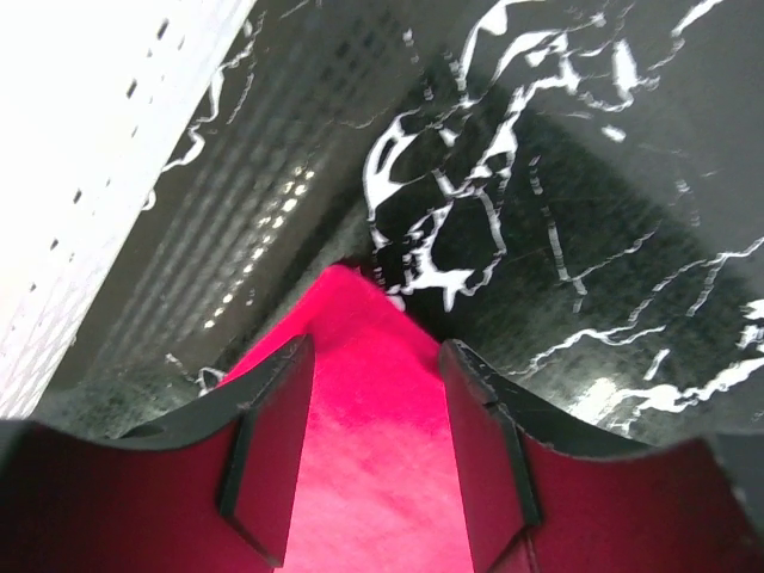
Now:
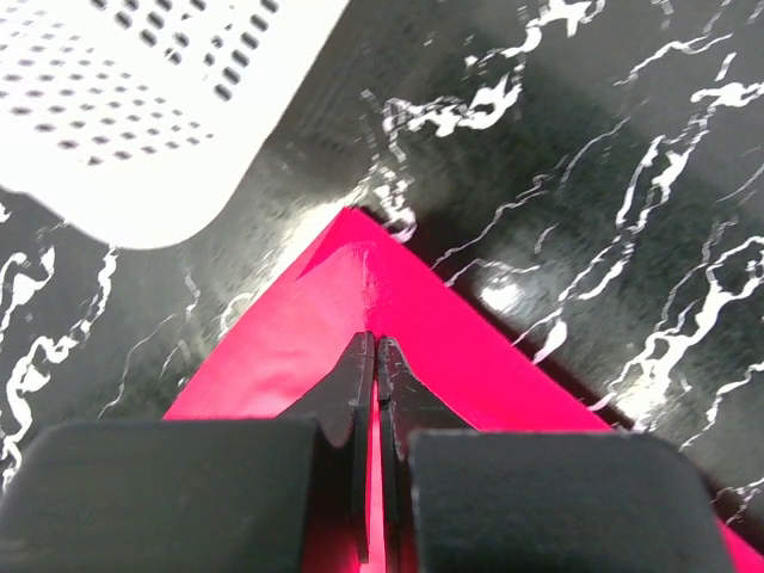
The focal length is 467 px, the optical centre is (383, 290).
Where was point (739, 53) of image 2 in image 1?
[675, 351]
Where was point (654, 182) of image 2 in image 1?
hidden
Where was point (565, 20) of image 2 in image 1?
[439, 290]
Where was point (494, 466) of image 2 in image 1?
on the gripper
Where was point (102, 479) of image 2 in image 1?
on the gripper
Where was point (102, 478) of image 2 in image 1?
on the gripper
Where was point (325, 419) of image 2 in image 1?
on the gripper
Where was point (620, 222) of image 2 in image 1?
hidden
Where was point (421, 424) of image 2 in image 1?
on the gripper
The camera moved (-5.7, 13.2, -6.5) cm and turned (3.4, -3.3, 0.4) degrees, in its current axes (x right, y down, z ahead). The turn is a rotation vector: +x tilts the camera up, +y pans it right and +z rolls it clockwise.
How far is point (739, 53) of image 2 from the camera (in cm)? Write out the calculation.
In image 1: (675, 351)
Lens distortion: small
With the camera's turn undone = (675, 351) rotated by (-3.4, 3.3, -0.4) degrees = (718, 380)
Parallax in y = 380 − 53 = 327 px
Pixels from centre = 380 − 290 = 90 px
Depth = (focal length × move down − pixels from centre × move ahead) ÷ parallax = (467 × 13.2 − 90 × (-6.5)) ÷ 327 = (6164.4 − (-585)) ÷ 327 = 6749.4 ÷ 327 = 20.6 cm
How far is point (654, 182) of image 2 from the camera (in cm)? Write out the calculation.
In image 1: hidden, so can't triangulate
Depth by eye ≈ 22.1 cm
